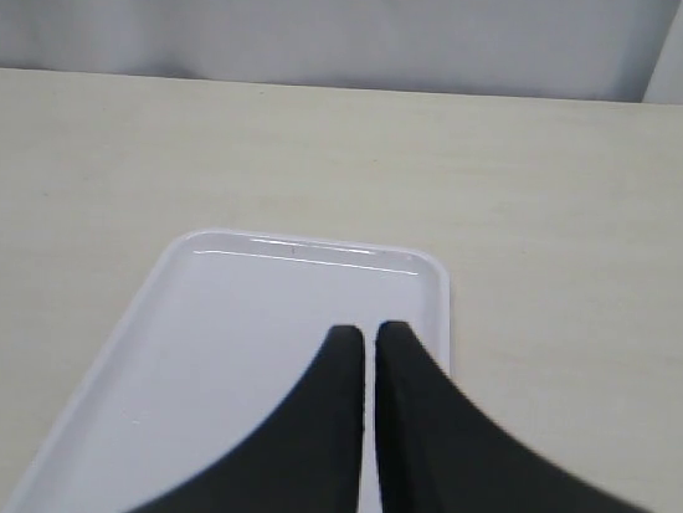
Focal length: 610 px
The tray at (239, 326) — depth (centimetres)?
38.9 cm
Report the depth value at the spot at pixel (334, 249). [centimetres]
43.4 cm
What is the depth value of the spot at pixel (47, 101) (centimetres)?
66.1 cm
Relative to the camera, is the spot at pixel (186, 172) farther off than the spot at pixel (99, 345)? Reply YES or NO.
YES
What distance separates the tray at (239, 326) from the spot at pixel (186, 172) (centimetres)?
20.8 cm
